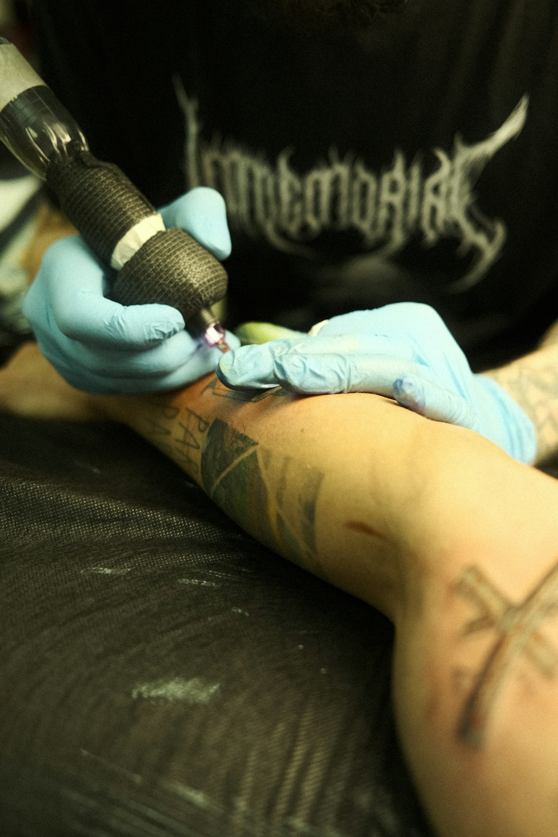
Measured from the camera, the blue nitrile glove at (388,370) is 49 centimetres away.
